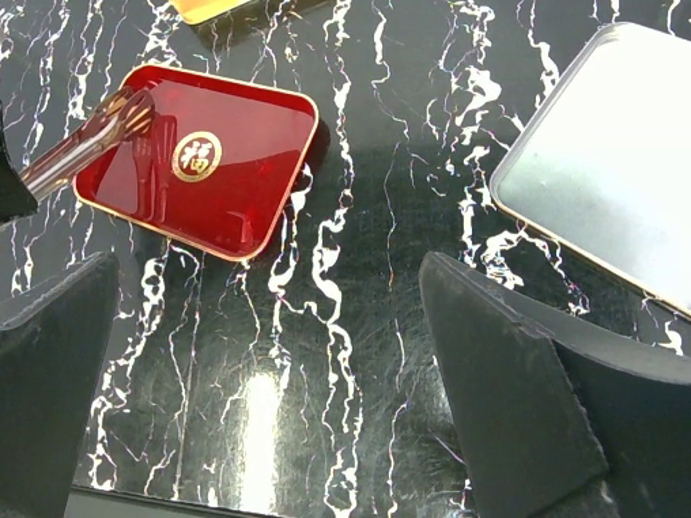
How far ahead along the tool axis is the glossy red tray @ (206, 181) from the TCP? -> Around 26.9 centimetres.
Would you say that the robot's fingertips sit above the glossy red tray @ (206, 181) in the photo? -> Nope.
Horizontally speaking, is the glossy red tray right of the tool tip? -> Nope.
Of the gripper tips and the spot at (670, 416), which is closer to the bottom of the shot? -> The spot at (670, 416).
